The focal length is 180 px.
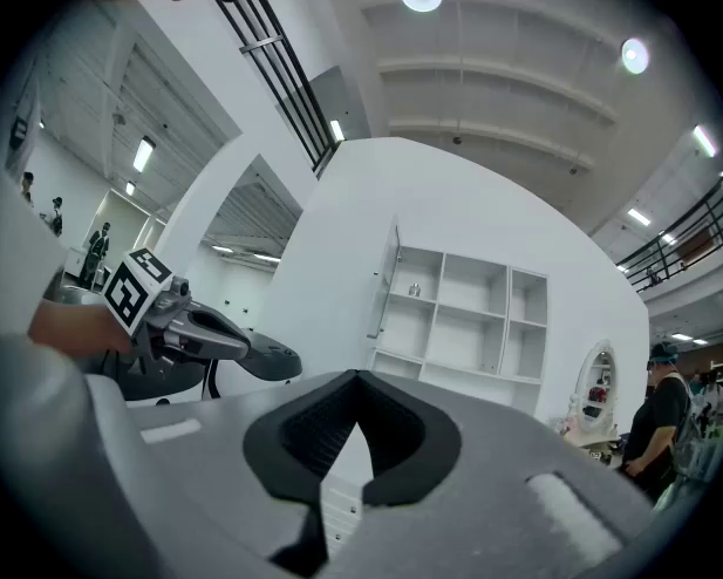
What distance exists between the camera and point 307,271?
56.97 inches

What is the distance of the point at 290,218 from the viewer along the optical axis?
82.34 inches

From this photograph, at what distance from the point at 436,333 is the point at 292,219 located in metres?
2.077

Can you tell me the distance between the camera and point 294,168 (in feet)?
4.739

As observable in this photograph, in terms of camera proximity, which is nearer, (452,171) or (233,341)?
(233,341)

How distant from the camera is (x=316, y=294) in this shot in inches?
53.35

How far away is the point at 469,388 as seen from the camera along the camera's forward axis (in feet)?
3.019

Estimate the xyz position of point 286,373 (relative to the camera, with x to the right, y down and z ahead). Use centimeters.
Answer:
(-40.4, 45.5, 86.3)

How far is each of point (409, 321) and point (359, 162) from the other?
70.49 inches

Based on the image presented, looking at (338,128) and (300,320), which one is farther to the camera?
(338,128)

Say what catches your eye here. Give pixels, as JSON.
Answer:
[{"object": "door", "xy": [386, 284]}]

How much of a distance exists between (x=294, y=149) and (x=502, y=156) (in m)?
3.966

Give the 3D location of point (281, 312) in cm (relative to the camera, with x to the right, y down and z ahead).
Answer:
(-66.4, 19.2, 139.5)

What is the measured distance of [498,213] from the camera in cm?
119.7

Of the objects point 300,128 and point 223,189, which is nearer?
point 223,189

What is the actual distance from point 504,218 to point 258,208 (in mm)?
2866

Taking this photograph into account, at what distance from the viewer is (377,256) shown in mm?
1323

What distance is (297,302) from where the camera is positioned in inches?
54.42
